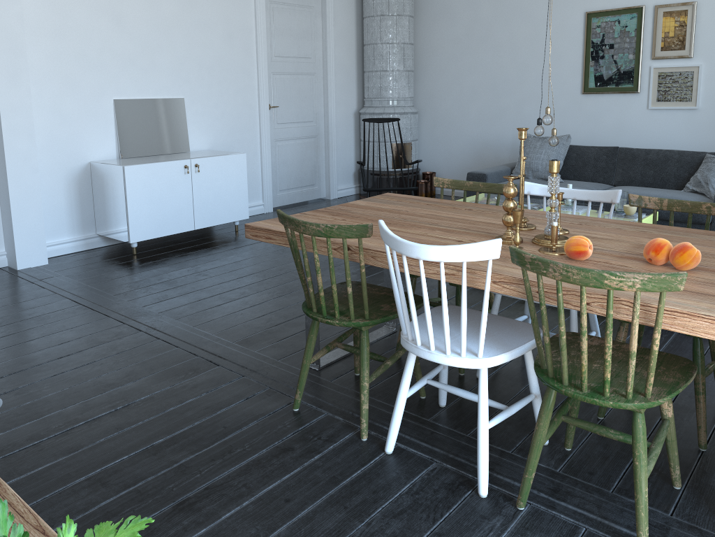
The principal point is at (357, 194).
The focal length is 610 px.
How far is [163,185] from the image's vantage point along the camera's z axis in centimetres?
502

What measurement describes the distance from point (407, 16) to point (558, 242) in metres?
5.46

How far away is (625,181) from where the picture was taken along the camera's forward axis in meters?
5.75

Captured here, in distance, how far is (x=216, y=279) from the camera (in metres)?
4.28

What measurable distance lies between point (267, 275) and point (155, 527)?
8.35 ft

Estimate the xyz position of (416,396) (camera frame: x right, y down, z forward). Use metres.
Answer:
(0.25, 0.85, 2.59)

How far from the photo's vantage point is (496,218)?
2707mm

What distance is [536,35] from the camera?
21.6ft

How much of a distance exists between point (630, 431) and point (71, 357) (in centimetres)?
254

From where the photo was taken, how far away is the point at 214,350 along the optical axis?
3.08 meters

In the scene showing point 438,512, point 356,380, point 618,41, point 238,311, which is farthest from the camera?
point 618,41

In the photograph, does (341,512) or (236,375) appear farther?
(236,375)

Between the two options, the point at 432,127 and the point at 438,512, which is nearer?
the point at 438,512

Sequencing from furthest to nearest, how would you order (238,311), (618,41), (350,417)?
(618,41), (238,311), (350,417)

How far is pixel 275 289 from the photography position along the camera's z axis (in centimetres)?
405

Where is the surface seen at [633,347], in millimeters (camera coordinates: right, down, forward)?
(719, 397, 1601)

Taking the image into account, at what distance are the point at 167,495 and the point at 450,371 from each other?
1344 mm

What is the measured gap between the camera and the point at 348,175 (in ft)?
25.0

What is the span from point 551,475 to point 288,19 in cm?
563

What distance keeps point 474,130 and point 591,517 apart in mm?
5672

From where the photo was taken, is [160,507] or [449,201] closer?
[160,507]

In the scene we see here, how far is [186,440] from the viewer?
7.55 ft

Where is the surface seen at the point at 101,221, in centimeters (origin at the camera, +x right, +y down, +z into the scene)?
(-213, 22, 511)
